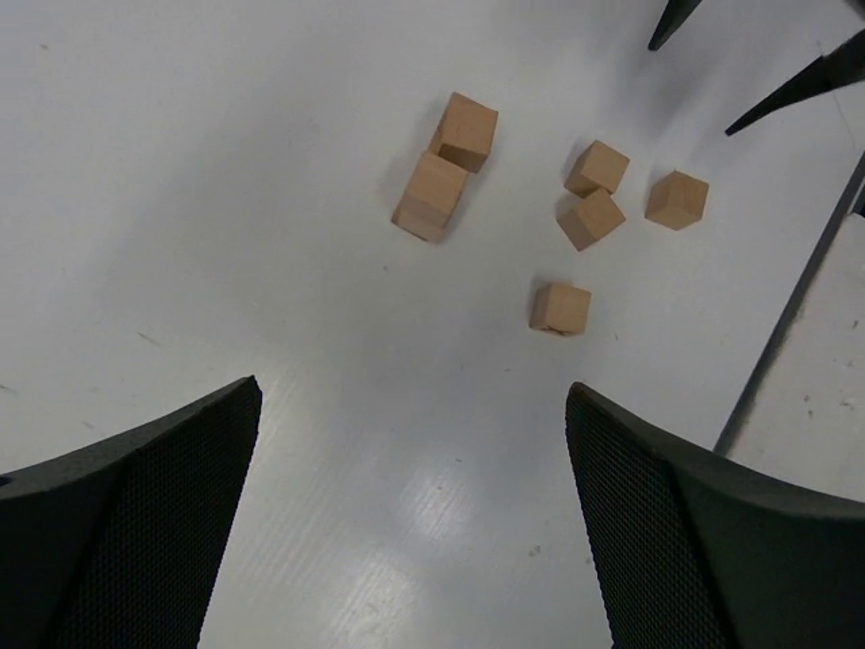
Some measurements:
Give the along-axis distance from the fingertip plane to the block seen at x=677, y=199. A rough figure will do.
roughly 24 cm
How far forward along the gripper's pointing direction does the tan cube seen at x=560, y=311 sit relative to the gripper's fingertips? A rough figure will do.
roughly 16 cm
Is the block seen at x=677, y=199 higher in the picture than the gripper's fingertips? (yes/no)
yes
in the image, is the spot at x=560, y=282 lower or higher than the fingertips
higher
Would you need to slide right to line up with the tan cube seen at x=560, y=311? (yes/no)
yes
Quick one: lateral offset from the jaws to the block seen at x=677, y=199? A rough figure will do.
right 18 cm
